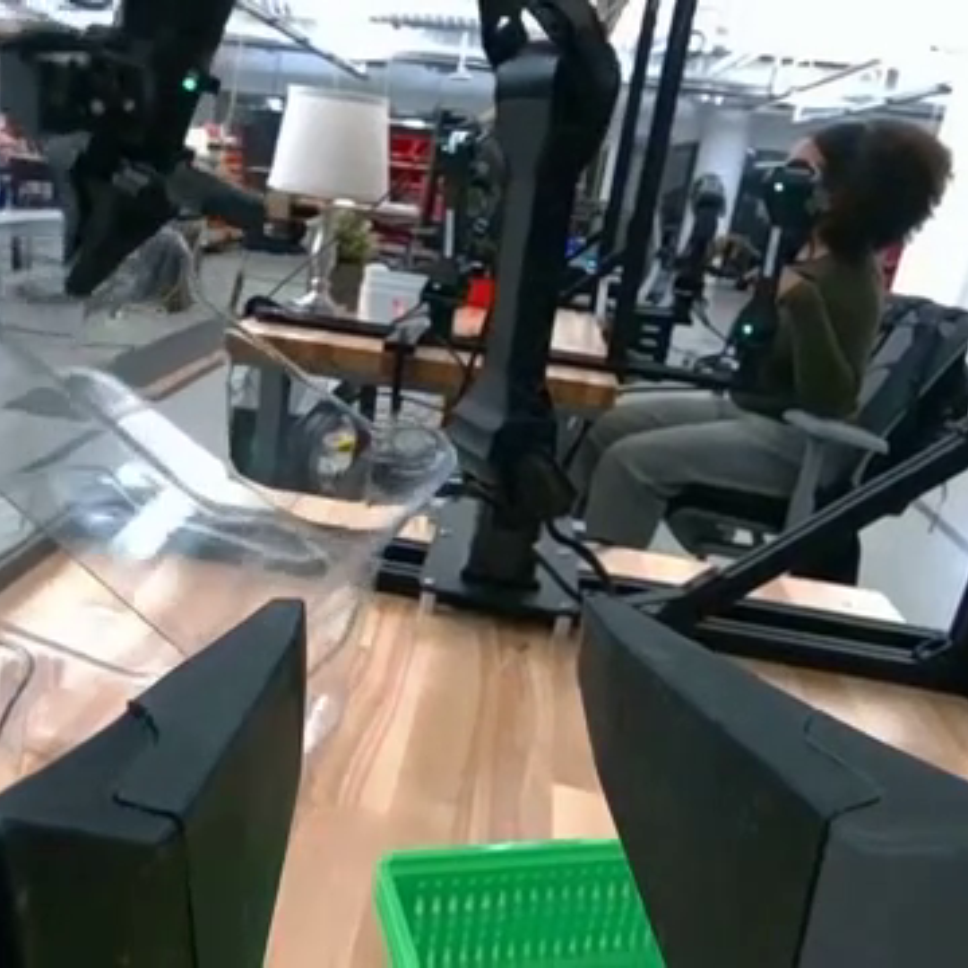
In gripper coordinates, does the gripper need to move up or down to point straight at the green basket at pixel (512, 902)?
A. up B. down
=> B.
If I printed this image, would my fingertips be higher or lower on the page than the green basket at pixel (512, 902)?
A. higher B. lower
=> A.
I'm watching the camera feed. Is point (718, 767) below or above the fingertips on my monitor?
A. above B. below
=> B.
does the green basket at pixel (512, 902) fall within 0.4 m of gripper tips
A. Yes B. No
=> A.
